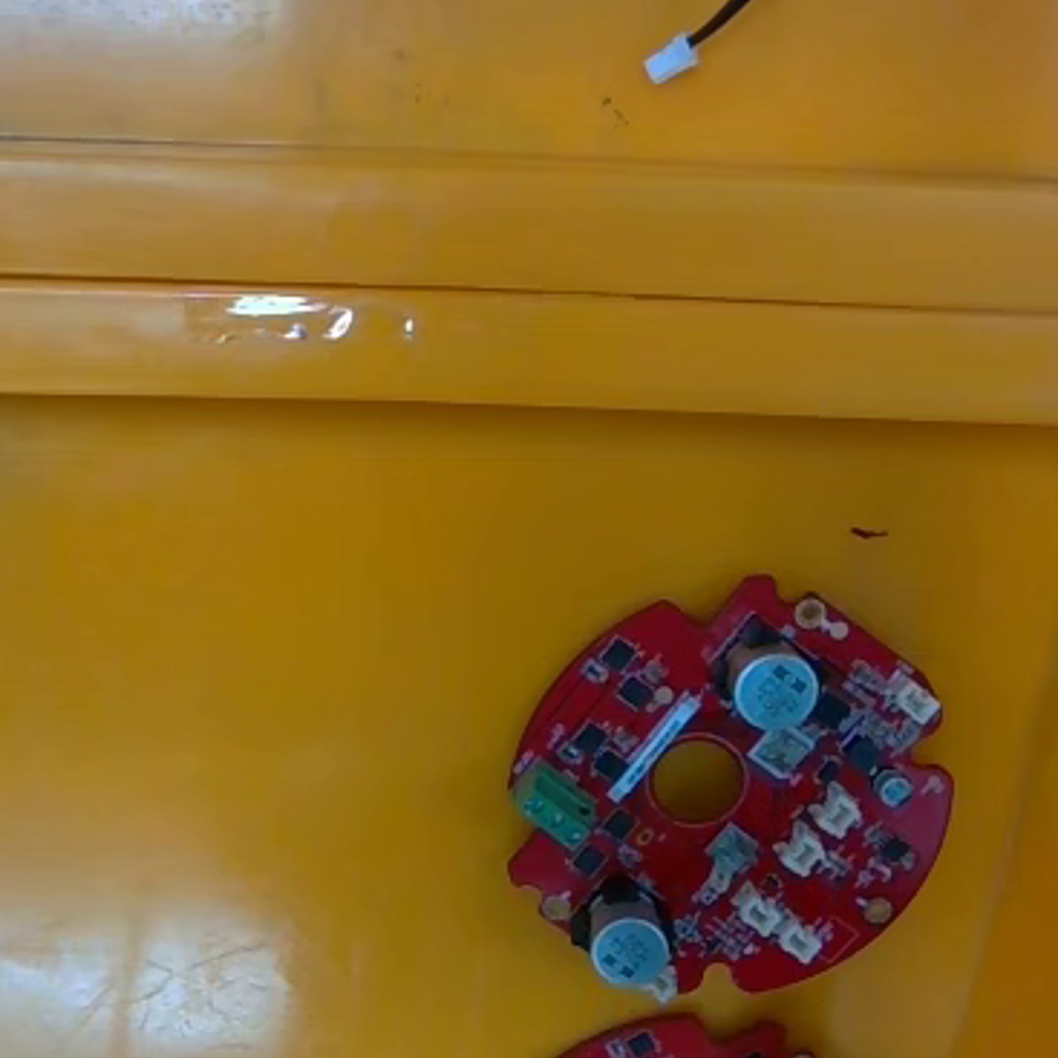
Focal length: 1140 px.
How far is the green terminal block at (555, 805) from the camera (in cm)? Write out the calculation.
True span ≈ 1.8 cm
Endpoints: (519, 777), (589, 832)
Span in the image = √((589 - 519)² + (832 - 777)²) = 89 px
Depth = focal length × true span / span in the image = 1140 × 1.8 / 89 = 23.1 cm
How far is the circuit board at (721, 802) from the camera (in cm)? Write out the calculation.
True span ≈ 8.8 cm
Endpoints: (584, 946), (877, 640)
Span in the image = √((877 - 584)² + (946 - 640)²) = 424 px
Depth = focal length × true span / span in the image = 1140 × 8.8 / 424 = 23.7 cm
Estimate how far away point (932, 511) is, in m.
0.23
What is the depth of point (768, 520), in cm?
23.0
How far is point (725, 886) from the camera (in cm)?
24.2
